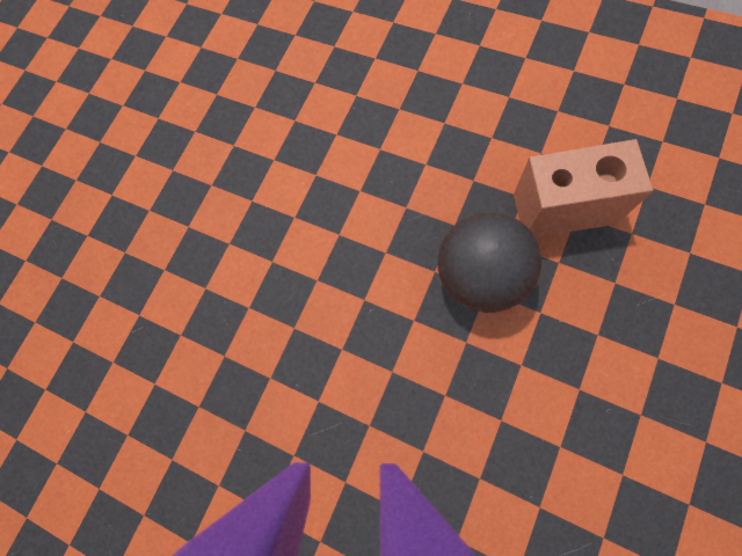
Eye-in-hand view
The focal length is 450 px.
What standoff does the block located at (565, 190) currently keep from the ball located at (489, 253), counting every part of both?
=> Around 1 centimetre.
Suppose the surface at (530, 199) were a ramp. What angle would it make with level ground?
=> Around 90°.
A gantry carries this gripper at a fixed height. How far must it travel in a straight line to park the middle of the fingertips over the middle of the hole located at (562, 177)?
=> Around 20 centimetres.
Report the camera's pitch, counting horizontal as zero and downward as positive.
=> Around 73°.
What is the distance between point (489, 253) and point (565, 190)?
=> Around 7 centimetres.
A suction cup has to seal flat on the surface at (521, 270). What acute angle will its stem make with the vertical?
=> Around 38°.
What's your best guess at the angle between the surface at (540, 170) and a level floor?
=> Around 1°.
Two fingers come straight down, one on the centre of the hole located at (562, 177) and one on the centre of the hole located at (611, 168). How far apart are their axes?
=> Around 3 centimetres.
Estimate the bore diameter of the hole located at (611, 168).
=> Around 2 centimetres.
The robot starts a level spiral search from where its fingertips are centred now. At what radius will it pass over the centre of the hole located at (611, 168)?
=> Around 22 centimetres.
